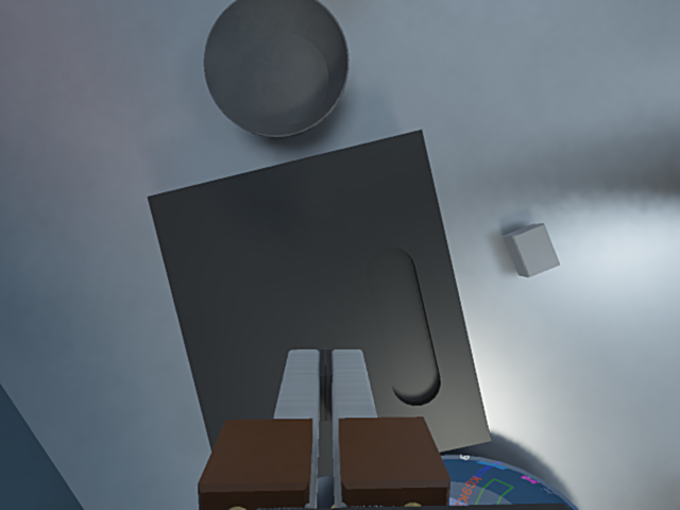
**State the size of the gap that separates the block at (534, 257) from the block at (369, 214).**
About 58 millimeters

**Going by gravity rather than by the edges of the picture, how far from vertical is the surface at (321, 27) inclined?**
About 30 deg

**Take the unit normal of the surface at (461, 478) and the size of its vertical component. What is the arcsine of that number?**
About 63 deg

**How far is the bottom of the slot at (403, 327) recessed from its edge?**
About 7 millimeters

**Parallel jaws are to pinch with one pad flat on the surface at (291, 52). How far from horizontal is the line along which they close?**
About 90 deg

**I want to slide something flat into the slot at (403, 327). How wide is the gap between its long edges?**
About 32 millimeters

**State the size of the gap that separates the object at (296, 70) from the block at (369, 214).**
About 24 millimeters

